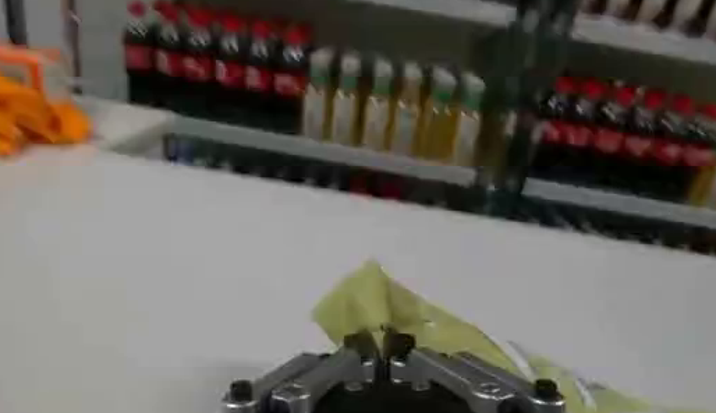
Operator: Report the depth value at point <131, 131>. Report lengths in centimetres. Use a full sentence.
Robot: The camera's distance to point <131, 131> comes out to 72.2 cm.
Operator: Report the depth value at point <374, 208>. Report lengths in centimetres. Use a full sentence.
Robot: The camera's distance to point <374, 208> comes out to 58.0 cm.
Operator: Report the depth value at point <48, 366>. Report lengths in centimetres. Use a full sentence.
Robot: The camera's distance to point <48, 366> comes out to 25.7 cm.
Operator: Report the depth value at point <156, 371>. Report lengths in centimetres. Use a full sentence.
Robot: The camera's distance to point <156, 371> comes out to 26.7 cm.
Operator: Report the depth value at point <367, 24>. Report lengths in centimetres. Use a full sentence.
Robot: The camera's distance to point <367, 24> comes out to 131.7 cm.
Operator: Report the depth value at point <27, 28>. Report lengths in centimetres. Use a full sentence.
Robot: The camera's distance to point <27, 28> comes out to 164.8 cm.
